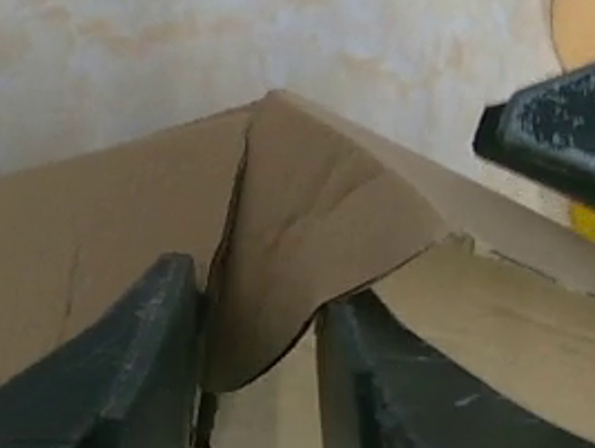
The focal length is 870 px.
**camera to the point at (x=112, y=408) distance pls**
8.2 cm

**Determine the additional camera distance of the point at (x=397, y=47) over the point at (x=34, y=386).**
37.0 cm

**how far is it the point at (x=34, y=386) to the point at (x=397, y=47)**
39.4 cm

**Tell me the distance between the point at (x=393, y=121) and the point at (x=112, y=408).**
38.1 cm

